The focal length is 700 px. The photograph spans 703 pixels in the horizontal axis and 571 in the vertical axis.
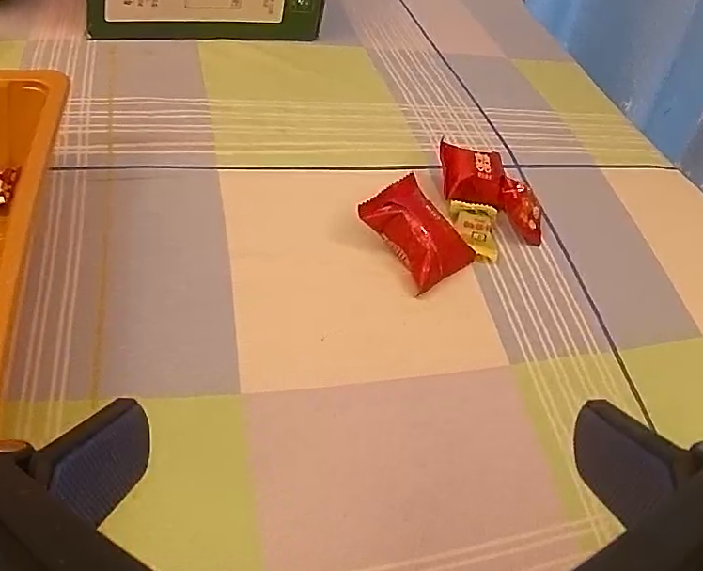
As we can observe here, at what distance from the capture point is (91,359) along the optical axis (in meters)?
0.336

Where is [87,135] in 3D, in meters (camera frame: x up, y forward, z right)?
(0.101, 0.453, -0.182)

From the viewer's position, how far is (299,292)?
394mm

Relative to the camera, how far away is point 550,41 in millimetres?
707

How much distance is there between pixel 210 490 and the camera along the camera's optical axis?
30.1cm

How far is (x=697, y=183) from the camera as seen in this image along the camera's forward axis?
1.126 m

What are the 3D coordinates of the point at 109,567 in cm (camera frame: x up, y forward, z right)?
(-3.0, 6.8, -2.6)

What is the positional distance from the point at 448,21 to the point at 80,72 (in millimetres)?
385

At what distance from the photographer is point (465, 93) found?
58.4 centimetres

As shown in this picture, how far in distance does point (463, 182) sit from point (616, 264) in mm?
121

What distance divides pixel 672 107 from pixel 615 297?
714mm

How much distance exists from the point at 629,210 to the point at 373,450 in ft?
0.988

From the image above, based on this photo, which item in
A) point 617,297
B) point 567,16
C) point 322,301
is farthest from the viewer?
point 567,16

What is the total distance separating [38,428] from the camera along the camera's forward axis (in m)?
0.302

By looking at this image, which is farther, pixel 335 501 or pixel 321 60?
pixel 321 60

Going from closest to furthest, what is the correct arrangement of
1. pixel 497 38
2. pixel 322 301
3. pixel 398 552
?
pixel 398 552, pixel 322 301, pixel 497 38

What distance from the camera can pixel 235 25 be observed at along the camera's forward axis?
1.866 ft

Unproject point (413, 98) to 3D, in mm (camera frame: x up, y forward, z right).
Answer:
(153, 562, 50)

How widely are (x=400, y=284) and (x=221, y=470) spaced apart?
6.33 inches

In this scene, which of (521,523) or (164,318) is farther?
(164,318)

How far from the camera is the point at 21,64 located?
1.636ft

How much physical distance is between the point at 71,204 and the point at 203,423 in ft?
0.569

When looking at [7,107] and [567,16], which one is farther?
[567,16]
